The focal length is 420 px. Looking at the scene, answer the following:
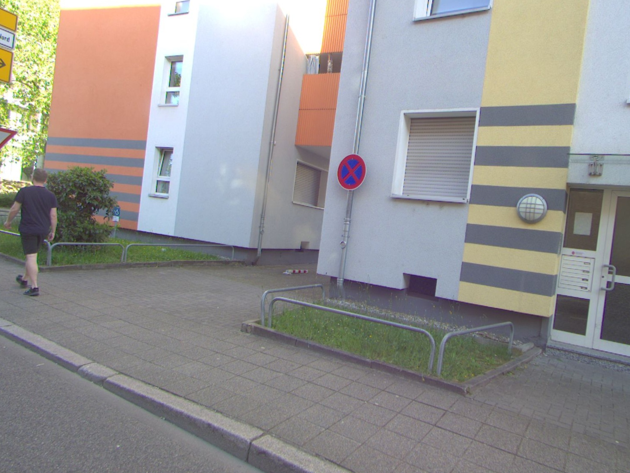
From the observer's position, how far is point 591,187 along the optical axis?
5.52 metres

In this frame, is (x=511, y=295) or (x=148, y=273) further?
(x=148, y=273)

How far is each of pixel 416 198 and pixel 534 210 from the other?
173 centimetres

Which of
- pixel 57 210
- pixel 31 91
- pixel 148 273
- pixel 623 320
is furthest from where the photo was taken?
pixel 31 91

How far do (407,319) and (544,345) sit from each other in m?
1.96

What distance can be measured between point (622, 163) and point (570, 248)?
1.27 meters

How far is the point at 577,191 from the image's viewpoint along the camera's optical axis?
5.70m

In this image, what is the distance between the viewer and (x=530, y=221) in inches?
219

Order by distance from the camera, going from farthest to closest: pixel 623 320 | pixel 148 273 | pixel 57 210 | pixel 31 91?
pixel 31 91 > pixel 148 273 > pixel 57 210 > pixel 623 320

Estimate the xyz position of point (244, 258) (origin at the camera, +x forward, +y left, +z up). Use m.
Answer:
(12.39, 1.98, -0.60)

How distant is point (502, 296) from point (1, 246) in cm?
1038

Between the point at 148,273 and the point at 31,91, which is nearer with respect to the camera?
the point at 148,273

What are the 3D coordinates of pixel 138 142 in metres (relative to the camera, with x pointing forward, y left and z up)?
(14.48, 5.71, 2.94)

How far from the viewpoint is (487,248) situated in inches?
234

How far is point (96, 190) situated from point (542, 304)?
9060 mm

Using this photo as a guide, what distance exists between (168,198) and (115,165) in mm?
2878

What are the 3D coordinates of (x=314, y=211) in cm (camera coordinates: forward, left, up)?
(1490, -2, 85)

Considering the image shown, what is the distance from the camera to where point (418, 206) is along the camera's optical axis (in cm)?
658

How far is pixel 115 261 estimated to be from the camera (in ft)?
31.6

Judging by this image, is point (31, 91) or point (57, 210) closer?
point (57, 210)

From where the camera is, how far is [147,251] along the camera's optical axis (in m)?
10.9

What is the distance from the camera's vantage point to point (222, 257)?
12593mm

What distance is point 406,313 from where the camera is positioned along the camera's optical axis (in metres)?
6.77
